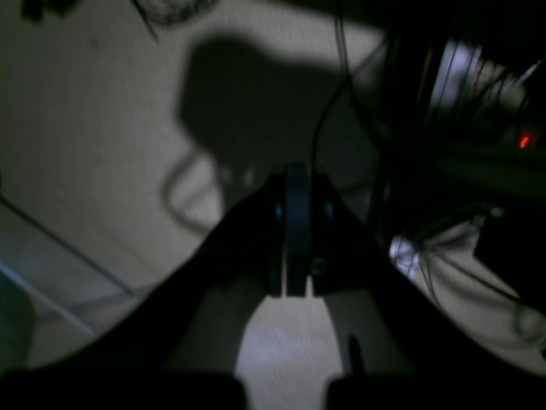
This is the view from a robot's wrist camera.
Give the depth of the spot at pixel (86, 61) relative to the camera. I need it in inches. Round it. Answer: 26
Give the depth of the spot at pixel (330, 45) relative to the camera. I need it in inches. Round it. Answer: 21
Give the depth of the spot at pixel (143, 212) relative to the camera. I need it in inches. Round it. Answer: 28
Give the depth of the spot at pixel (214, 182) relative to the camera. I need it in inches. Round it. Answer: 26
